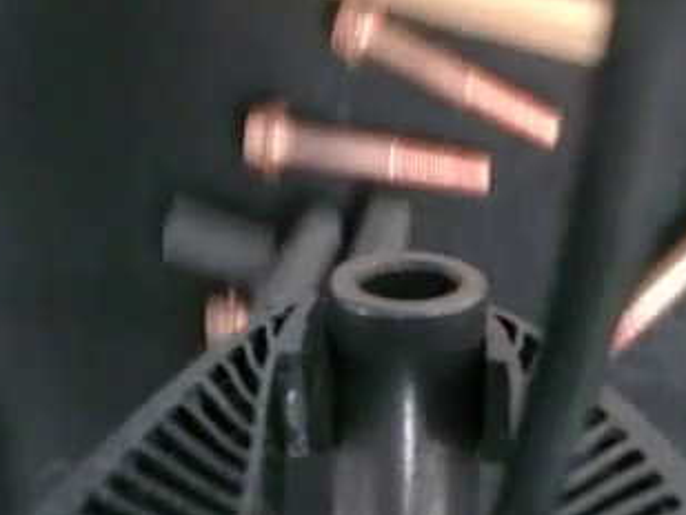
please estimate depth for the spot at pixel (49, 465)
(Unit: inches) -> 13.2 in
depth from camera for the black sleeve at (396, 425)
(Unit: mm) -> 117 mm
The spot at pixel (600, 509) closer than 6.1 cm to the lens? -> no
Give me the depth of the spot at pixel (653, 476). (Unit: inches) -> 3.7 in
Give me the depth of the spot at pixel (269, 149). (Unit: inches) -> 12.2 in
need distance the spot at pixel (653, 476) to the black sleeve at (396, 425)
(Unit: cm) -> 3.2 cm
